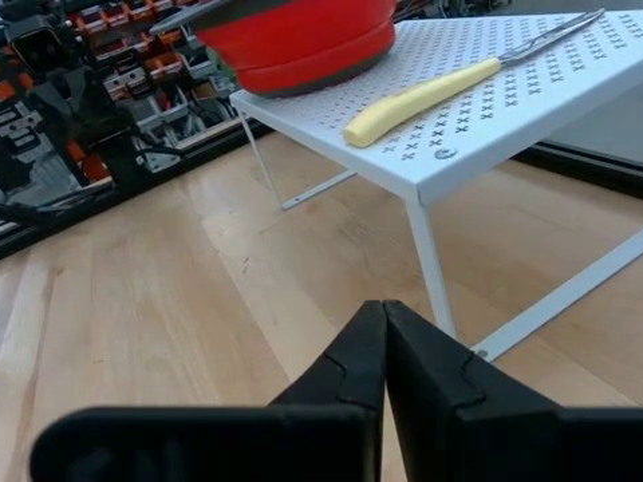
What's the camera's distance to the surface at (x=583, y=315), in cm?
25.7 cm.
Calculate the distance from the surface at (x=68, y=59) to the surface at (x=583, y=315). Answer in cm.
57.2 cm.
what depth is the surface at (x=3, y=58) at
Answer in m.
2.262 m.
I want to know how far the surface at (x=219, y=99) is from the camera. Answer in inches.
92.2 in.
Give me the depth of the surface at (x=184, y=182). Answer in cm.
69.5 cm.
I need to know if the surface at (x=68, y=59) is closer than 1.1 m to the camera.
Yes.
